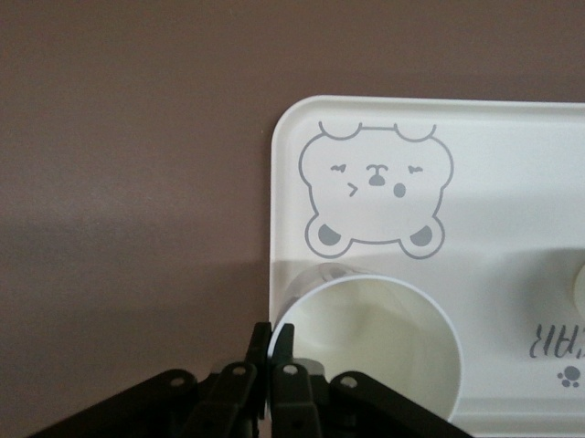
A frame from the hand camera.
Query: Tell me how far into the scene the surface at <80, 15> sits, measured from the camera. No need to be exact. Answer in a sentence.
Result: The surface at <80, 15> sits 0.23 metres from the camera.
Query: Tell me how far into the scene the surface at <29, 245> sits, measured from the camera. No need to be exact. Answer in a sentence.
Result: The surface at <29, 245> sits 0.23 metres from the camera.
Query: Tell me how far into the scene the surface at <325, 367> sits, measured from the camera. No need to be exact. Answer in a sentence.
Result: The surface at <325, 367> sits 0.21 metres from the camera.
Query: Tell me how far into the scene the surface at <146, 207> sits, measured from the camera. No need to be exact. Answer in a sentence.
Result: The surface at <146, 207> sits 0.23 metres from the camera.
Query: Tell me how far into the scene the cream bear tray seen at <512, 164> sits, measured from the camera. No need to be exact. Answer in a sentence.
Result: The cream bear tray seen at <512, 164> sits 0.24 metres from the camera.
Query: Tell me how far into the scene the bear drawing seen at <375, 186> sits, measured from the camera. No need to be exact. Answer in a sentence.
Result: The bear drawing seen at <375, 186> sits 0.24 metres from the camera.
